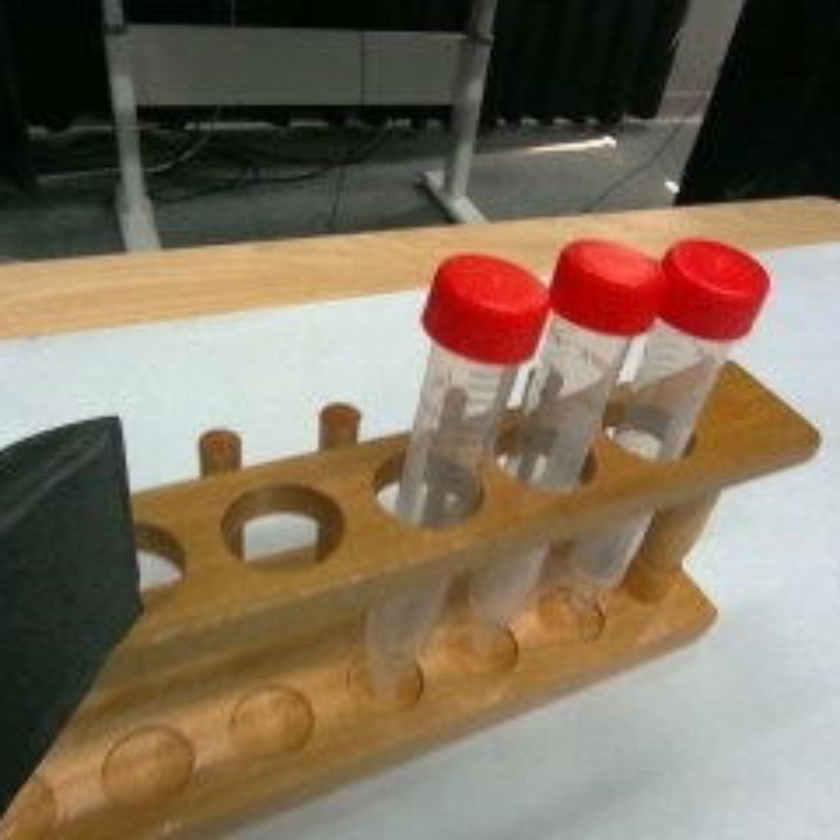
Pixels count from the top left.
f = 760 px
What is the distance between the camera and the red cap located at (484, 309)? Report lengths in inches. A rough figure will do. 5
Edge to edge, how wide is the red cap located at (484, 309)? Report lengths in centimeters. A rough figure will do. 2
